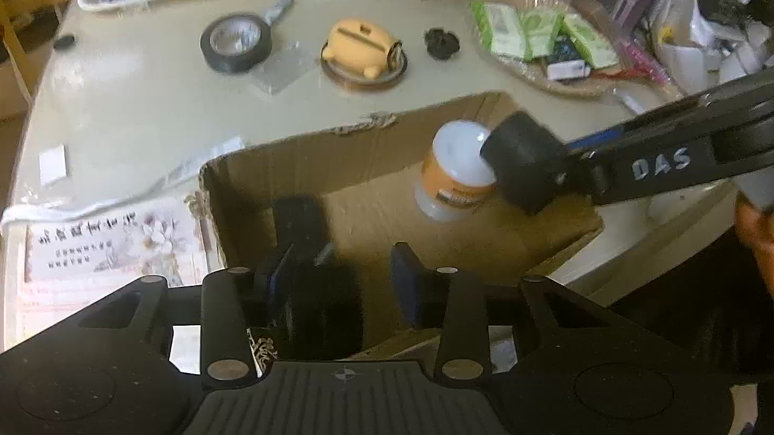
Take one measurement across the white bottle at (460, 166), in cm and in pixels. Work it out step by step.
Real span ≈ 7.7 cm
Edge pixels: (442, 221), (475, 122)
Span in pixels = √((475 − 442)² + (221 − 122)²) = 104 px
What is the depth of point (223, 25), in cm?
37.6
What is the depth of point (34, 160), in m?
0.28
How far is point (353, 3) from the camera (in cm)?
46.7
